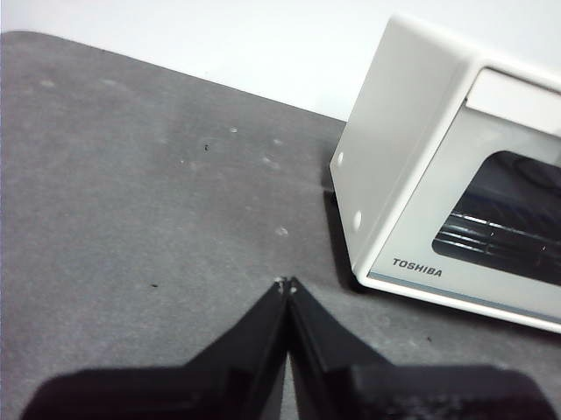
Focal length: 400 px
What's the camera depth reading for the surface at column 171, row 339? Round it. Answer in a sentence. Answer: The depth is 10 inches.
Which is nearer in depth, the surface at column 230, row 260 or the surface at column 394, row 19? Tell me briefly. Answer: The surface at column 230, row 260, I think.
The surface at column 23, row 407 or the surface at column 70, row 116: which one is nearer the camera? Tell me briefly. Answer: The surface at column 23, row 407, it seems.
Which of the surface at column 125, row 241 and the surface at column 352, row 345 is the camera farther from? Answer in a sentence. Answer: My answer is the surface at column 125, row 241.
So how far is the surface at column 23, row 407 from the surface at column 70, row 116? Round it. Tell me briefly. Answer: ~14 inches
